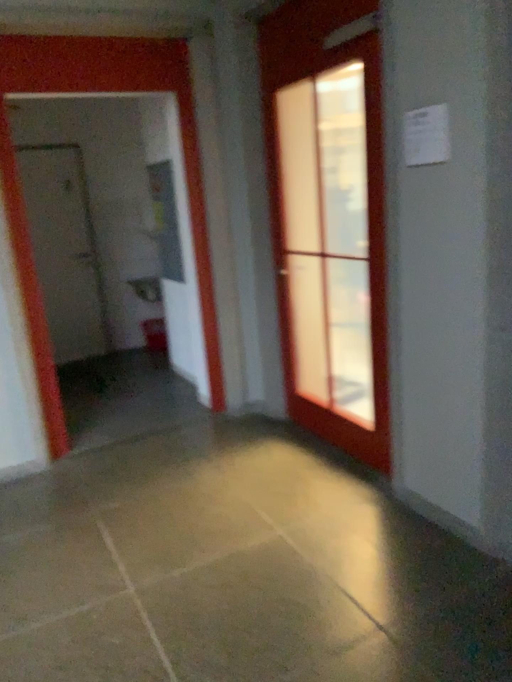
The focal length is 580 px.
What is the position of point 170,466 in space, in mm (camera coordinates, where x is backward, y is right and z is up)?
(-3227, -472, -744)

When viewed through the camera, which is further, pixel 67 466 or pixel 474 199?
pixel 67 466

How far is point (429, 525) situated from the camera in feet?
8.21

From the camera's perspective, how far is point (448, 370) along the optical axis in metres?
2.31

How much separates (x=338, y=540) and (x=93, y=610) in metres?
1.00

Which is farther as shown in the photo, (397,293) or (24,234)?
(24,234)

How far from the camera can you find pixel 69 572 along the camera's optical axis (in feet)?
7.75

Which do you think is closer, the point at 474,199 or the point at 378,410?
the point at 474,199

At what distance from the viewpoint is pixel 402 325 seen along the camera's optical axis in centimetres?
252

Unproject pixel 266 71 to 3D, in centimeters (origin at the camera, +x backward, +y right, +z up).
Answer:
(-328, 7, 149)

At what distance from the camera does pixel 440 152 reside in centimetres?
213

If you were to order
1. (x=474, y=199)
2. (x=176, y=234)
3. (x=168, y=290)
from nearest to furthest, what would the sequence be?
(x=474, y=199), (x=176, y=234), (x=168, y=290)

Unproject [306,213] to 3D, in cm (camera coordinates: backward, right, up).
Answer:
(-353, 32, 74)

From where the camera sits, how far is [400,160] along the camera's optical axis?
2346 millimetres

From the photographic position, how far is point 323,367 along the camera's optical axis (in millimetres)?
3818

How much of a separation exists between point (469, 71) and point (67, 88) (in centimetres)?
218

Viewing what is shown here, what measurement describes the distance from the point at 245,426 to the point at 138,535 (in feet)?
4.22

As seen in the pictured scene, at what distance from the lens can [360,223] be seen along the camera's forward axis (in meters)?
4.05

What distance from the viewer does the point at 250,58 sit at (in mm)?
3361

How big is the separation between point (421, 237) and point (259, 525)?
143 cm

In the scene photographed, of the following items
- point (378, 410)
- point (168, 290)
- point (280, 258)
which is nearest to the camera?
point (378, 410)

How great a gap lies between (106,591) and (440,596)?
4.09ft

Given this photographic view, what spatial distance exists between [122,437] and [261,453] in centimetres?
96
